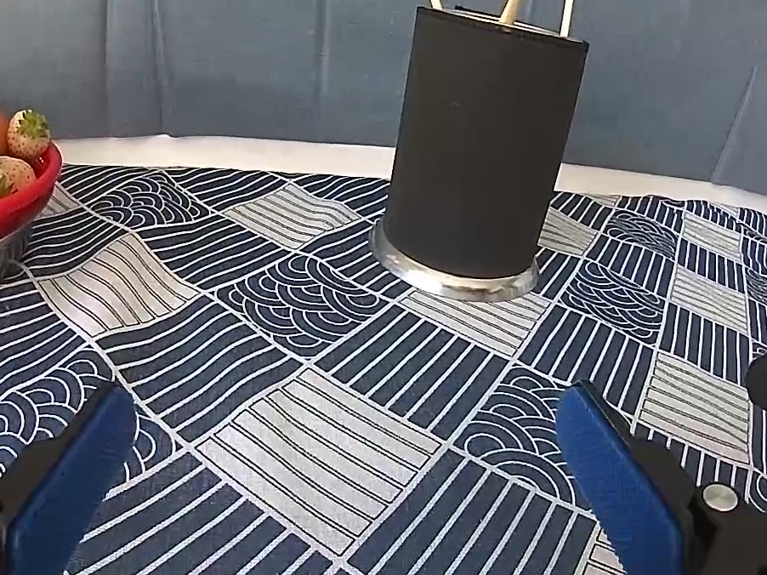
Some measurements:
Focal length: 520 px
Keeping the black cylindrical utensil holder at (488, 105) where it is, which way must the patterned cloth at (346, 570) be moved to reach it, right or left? Right
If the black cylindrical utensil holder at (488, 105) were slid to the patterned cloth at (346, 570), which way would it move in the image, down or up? Down
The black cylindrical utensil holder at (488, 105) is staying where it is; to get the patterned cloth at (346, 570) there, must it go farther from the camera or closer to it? Farther
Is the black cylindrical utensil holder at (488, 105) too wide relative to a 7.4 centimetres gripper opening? Yes
